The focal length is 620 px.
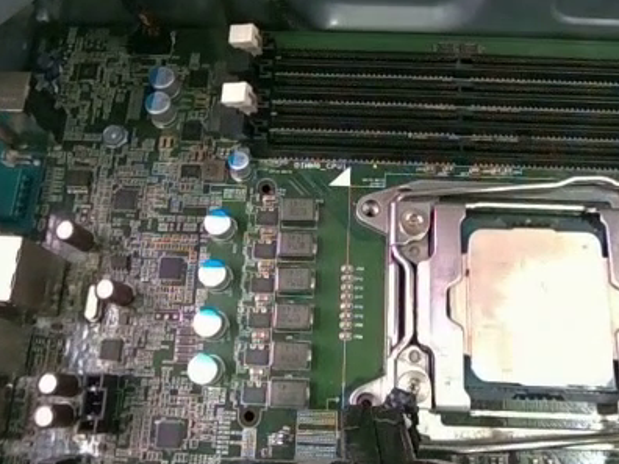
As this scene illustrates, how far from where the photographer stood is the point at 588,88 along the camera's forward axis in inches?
7.63

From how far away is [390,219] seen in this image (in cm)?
18.6

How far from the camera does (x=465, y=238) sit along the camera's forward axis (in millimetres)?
182

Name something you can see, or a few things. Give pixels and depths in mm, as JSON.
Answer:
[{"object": "cpu", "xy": [538, 303], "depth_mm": 173}]

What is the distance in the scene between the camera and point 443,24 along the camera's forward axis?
0.204 m

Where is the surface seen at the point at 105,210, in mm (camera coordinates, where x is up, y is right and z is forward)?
(7, -63, 195)

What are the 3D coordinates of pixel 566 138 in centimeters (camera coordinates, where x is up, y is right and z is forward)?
(3.0, 8.2, 19.2)

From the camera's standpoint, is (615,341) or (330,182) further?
(330,182)

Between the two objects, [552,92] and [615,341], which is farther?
[552,92]

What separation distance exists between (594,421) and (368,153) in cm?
9.9

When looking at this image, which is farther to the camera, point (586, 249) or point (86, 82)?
point (86, 82)

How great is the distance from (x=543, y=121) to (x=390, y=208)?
57 mm

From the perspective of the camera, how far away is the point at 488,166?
192mm

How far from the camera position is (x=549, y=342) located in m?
0.170

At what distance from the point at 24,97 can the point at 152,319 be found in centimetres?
7.4

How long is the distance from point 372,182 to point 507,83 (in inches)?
2.13

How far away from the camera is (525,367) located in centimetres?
16.9

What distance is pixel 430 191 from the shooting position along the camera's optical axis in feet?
0.613
